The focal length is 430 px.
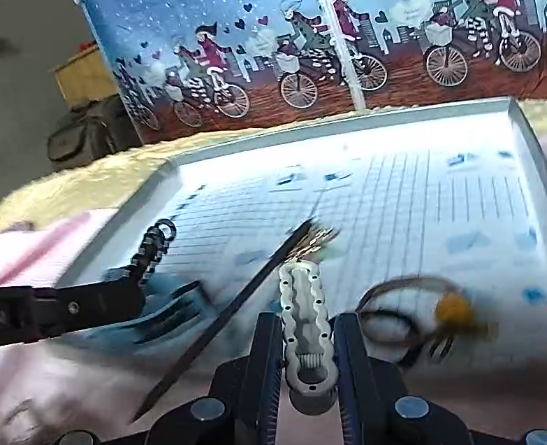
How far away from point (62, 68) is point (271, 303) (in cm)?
168.9

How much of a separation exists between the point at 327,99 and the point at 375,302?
87.0 cm

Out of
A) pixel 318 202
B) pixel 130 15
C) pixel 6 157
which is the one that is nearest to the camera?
pixel 318 202

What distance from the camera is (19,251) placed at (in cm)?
39.1

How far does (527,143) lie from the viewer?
0.844ft

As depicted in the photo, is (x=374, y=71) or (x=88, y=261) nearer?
(x=88, y=261)

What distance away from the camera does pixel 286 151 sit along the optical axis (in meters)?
0.40

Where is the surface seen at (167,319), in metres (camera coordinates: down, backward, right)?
(0.060, -0.258, -0.067)

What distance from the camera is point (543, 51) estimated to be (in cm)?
73.5

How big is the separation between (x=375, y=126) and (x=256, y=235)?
0.466ft

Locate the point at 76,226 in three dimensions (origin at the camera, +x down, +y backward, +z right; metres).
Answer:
(0.005, -0.421, -0.208)

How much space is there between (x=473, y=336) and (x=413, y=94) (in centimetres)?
85.3

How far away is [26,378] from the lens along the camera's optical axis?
0.27 meters

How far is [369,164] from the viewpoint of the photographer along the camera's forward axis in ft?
1.17

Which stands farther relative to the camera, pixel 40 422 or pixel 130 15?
pixel 130 15

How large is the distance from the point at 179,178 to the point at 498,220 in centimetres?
32.7

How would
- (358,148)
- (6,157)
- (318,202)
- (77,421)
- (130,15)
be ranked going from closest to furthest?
(77,421), (318,202), (358,148), (130,15), (6,157)

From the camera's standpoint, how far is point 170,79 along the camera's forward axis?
116.2 cm

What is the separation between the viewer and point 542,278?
0.19 meters

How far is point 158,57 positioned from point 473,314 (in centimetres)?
116.5

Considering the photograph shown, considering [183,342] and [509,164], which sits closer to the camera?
[183,342]

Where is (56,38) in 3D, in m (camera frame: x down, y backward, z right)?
(-1.105, -2.219, -1.351)

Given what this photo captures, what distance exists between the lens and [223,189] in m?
0.41
